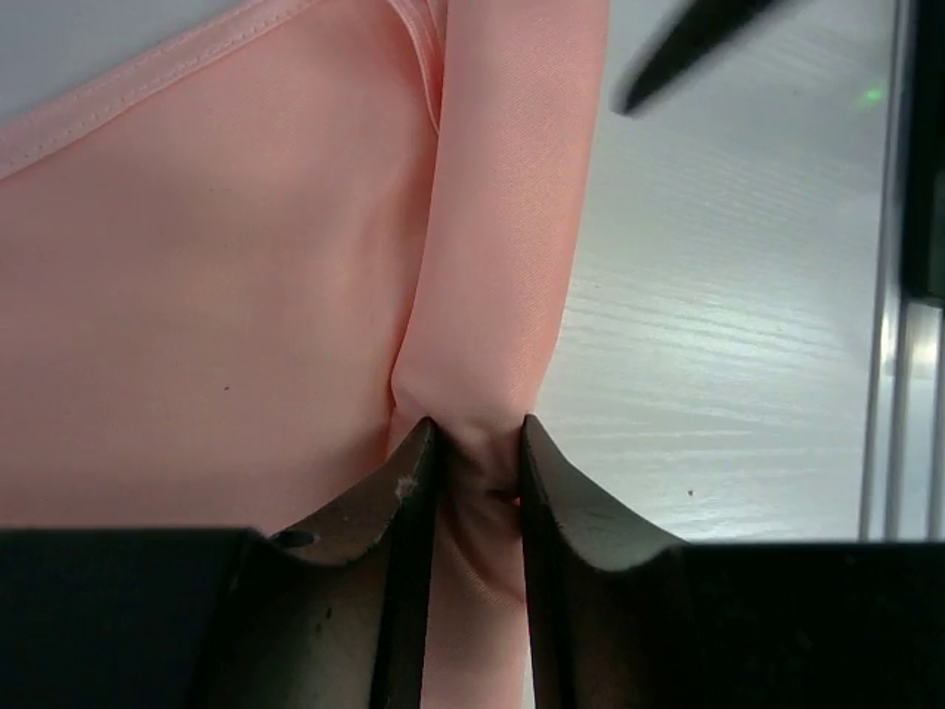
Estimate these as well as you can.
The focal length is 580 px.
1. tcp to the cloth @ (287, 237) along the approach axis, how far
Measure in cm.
The cloth @ (287, 237): 3.3 cm.
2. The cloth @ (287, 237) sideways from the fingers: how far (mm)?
Close to 46 mm to the left.
